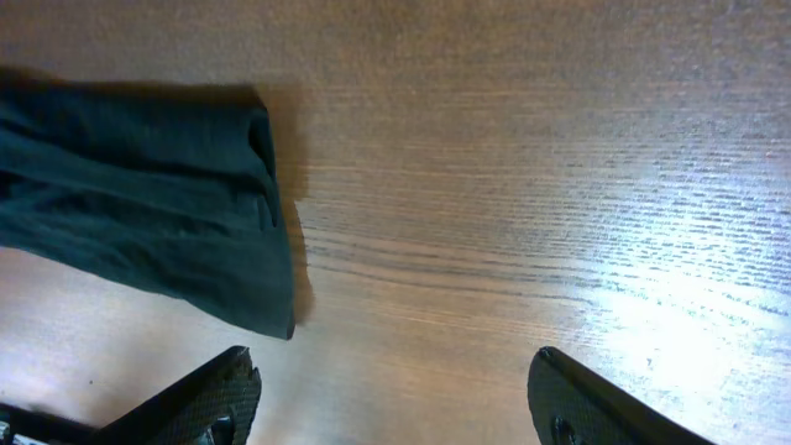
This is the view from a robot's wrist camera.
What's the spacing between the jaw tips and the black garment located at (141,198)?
203 millimeters
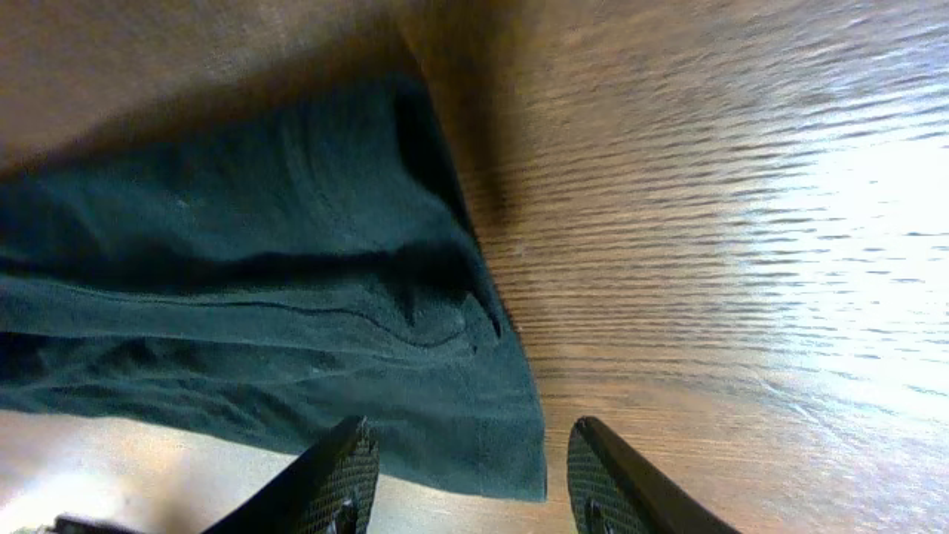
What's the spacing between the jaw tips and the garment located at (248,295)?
63 millimeters
